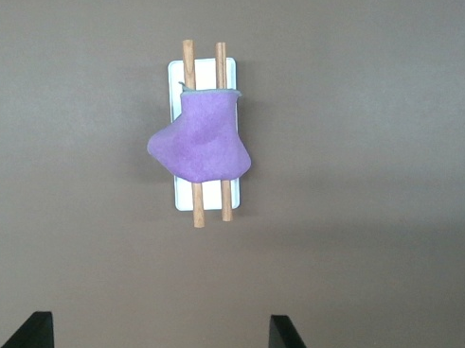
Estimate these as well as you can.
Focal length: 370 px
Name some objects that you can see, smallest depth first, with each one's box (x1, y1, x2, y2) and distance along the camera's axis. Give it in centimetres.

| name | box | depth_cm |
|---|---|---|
| wooden stick | [183, 40, 205, 228] | 45.7 |
| purple cloth | [148, 89, 251, 183] | 47.0 |
| wooden stick | [215, 43, 233, 221] | 47.7 |
| white rectangular tray | [168, 58, 240, 211] | 57.7 |

